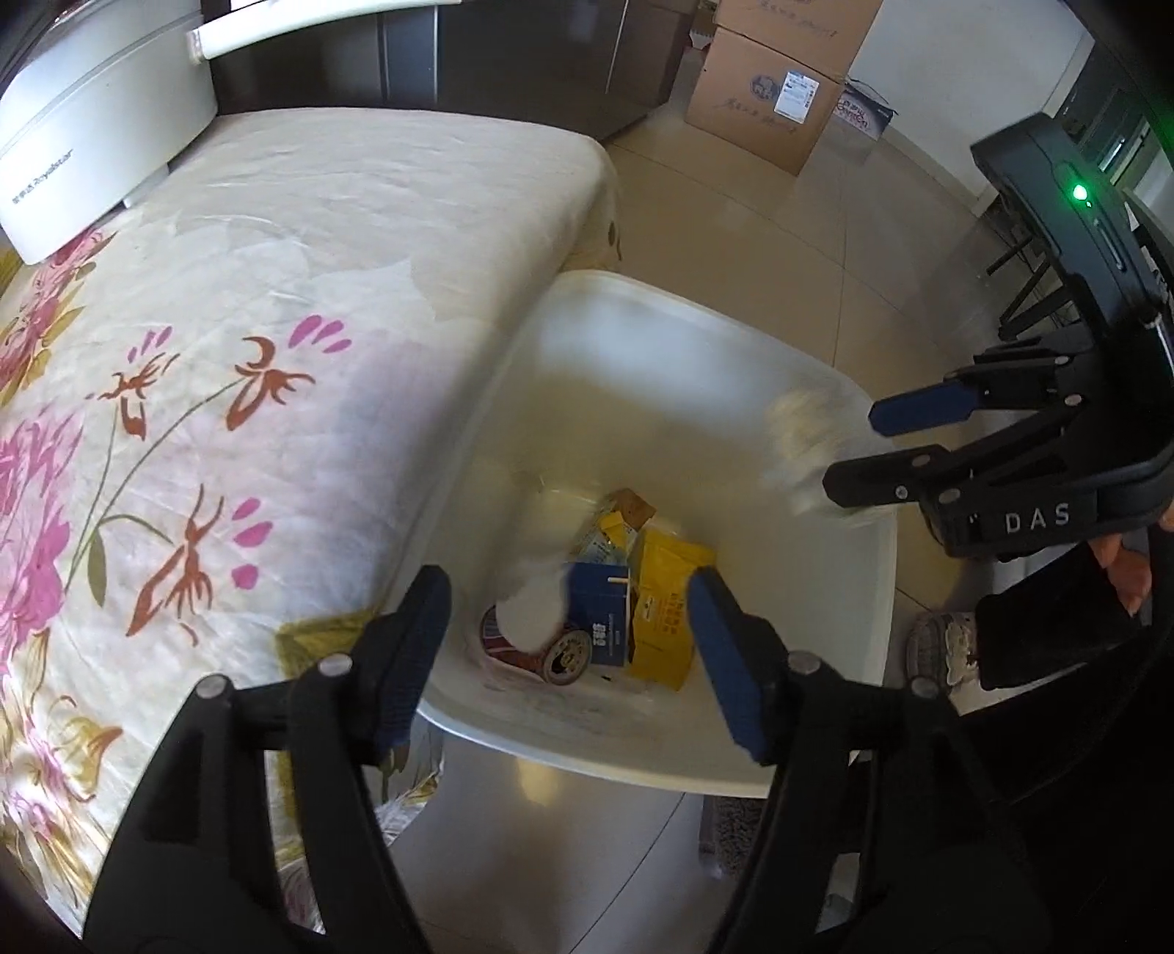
Horizontal move in the image needed to bring the white bin @ column 621, row 382 to the floral cloth @ column 238, row 379: left.
from the camera's view, the floral cloth @ column 238, row 379 is, relative to the blue carton @ column 596, row 588, on the left.
For the yellow packet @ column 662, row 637 to get to the floral cloth @ column 238, row 379, it must be dragged across the image to the left.
